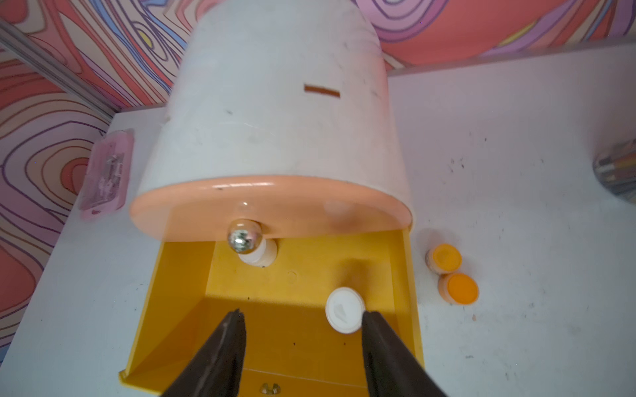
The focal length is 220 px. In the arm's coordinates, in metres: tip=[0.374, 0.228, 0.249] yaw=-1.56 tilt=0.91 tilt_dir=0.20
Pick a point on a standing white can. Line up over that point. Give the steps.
Standing white can: pixel (345, 311)
Spot straight below the gripper: (338, 315)
Gap right in the picture: about 0.006 m
Gap up in the picture: about 0.003 m
Picture right, in the arm's axes = (cos(yaw), sin(yaw)) = (cos(-1.56), sin(-1.56)) = (0.011, -1.000)
Picture up, in the arm's axes = (-sin(yaw), cos(yaw)) = (1.000, 0.011)
Move = gap right * picture right + gap up * picture up = 0.006 * (0.011, -1.000) + 0.003 * (1.000, 0.011) = (0.003, -0.006) m
New position = tip + move = (0.374, 0.228) + (0.003, -0.006) = (0.377, 0.222) m
Distance to move = sqrt(0.003^2 + (-0.006)^2) = 0.007 m
Already lined up (within 0.02 m)? 0.007 < 0.02, so yes
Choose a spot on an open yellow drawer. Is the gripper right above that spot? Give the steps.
Open yellow drawer: pixel (411, 292)
Spot straight below the gripper: (338, 315)
Gap right in the picture: about 0.056 m
Gap up in the picture: about 0.015 m
Picture right, in the arm's axes = (cos(yaw), sin(yaw)) = (cos(-1.56), sin(-1.56)) = (0.011, -1.000)
Picture up, in the arm's axes = (-sin(yaw), cos(yaw)) = (1.000, 0.011)
Move = gap right * picture right + gap up * picture up = 0.056 * (0.011, -1.000) + 0.015 * (1.000, 0.011) = (0.016, -0.056) m
New position = tip + move = (0.374, 0.228) + (0.016, -0.056) = (0.390, 0.172) m
Distance to move = sqrt(0.016^2 + (-0.056)^2) = 0.058 m
Lined up (within 0.02 m)? 0.058 >= 0.02, so no
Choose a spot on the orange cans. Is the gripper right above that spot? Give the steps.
Orange cans: pixel (458, 288)
Spot straight below the gripper: (338, 315)
Gap right in the picture: about 0.130 m
Gap up in the picture: about 0.026 m
Picture right, in the arm's axes = (cos(yaw), sin(yaw)) = (cos(-1.56), sin(-1.56)) = (0.011, -1.000)
Picture up, in the arm's axes = (-sin(yaw), cos(yaw)) = (1.000, 0.011)
Move = gap right * picture right + gap up * picture up = 0.130 * (0.011, -1.000) + 0.026 * (1.000, 0.011) = (0.027, -0.130) m
New position = tip + move = (0.374, 0.228) + (0.027, -0.130) = (0.401, 0.098) m
Distance to move = sqrt(0.027^2 + (-0.130)^2) = 0.133 m
Lined up (within 0.02 m)? 0.133 >= 0.02, so no
